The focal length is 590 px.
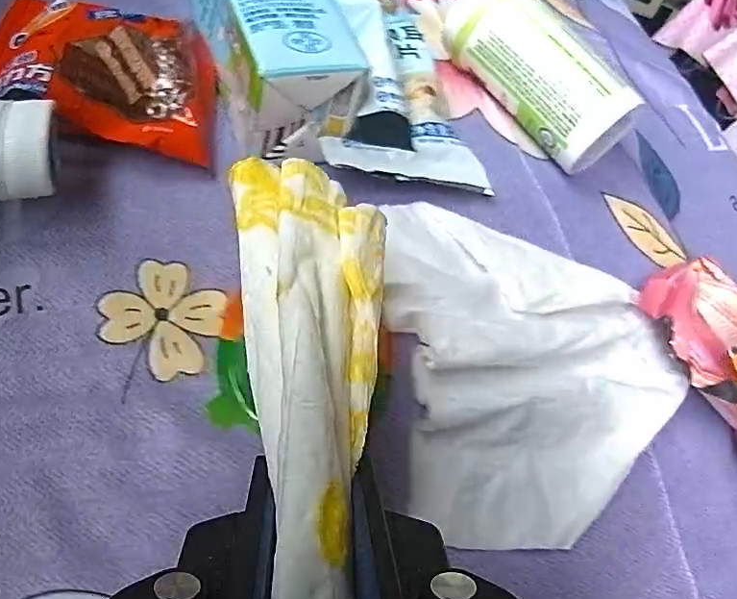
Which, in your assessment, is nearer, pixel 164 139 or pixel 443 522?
pixel 443 522

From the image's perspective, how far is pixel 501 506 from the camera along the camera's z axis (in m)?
0.172

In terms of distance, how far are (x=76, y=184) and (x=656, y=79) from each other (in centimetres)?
34.9

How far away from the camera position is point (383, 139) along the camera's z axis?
8.34 inches

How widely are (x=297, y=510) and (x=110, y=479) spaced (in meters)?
0.077

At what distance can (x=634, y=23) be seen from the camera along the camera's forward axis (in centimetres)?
38.0

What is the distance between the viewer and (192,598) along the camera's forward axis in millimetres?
71

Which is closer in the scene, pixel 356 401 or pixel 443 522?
pixel 356 401

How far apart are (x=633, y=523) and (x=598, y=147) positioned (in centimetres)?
16.0

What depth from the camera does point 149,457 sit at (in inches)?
5.93

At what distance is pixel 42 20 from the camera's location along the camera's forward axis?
16.7 centimetres

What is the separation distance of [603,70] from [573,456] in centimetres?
16.0

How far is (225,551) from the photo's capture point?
0.084 meters

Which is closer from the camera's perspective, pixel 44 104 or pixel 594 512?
pixel 44 104

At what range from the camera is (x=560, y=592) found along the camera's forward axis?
16.4 cm

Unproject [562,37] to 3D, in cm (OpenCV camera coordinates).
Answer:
(8.7, -11.5, 23.2)

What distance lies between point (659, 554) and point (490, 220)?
142mm

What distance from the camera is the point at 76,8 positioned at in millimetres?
171

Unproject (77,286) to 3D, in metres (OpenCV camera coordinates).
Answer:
(-0.090, -0.005, 0.169)

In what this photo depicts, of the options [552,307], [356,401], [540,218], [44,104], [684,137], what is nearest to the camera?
[356,401]

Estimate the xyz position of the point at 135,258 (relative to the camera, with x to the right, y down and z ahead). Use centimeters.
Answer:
(-7.4, -1.4, 17.9)

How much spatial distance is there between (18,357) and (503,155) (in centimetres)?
20.7

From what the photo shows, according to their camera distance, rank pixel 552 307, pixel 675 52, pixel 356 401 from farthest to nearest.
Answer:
pixel 675 52 > pixel 552 307 > pixel 356 401
